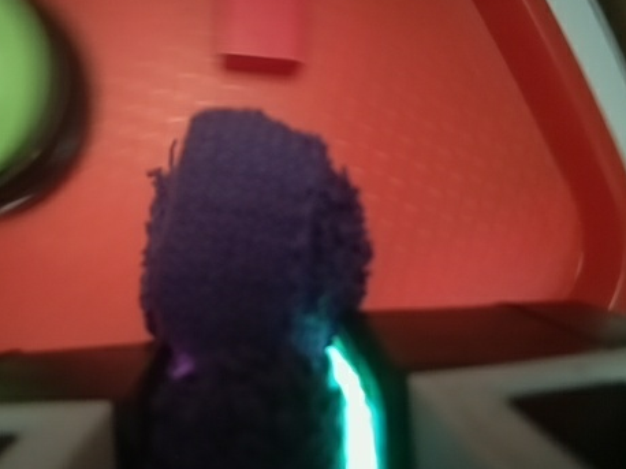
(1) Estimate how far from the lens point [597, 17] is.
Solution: 20.1 cm
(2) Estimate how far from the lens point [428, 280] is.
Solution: 18.7 cm
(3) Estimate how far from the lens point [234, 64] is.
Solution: 15.8 cm
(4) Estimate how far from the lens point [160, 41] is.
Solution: 15.7 cm
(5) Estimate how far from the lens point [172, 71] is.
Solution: 15.9 cm
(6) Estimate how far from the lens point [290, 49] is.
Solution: 15.5 cm
